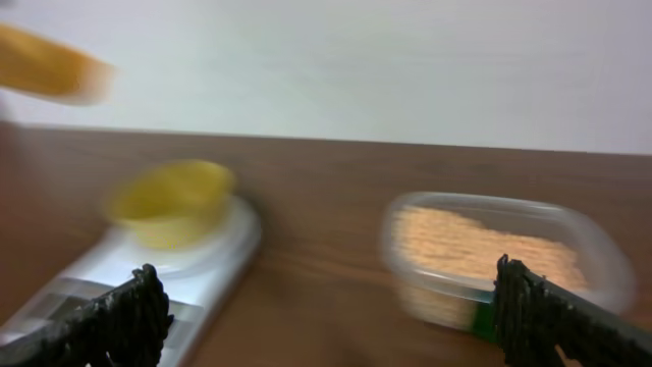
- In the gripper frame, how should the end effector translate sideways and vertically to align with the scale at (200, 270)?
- left by 11.9 centimeters, then down by 13.8 centimeters
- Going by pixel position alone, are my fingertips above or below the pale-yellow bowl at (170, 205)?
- below
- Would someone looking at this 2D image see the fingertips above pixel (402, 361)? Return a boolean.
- true
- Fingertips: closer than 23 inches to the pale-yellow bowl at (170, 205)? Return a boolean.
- true
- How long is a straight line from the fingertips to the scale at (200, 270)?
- 25.7 centimeters
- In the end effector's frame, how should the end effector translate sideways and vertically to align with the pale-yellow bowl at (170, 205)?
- left by 17.9 centimeters, then down by 11.4 centimeters
